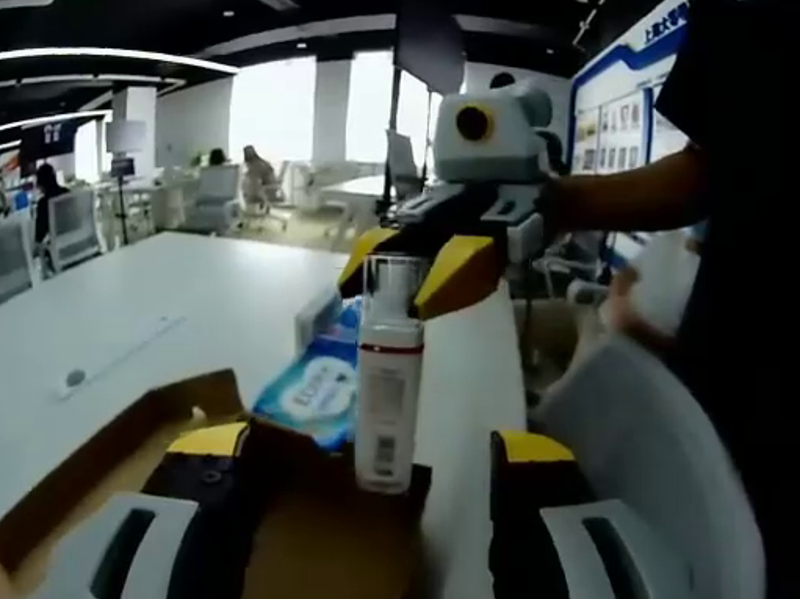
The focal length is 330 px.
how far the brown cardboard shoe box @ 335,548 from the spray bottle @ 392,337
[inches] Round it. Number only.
8
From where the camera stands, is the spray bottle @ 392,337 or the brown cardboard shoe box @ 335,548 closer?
spray bottle
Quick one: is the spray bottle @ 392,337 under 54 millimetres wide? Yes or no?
Yes.
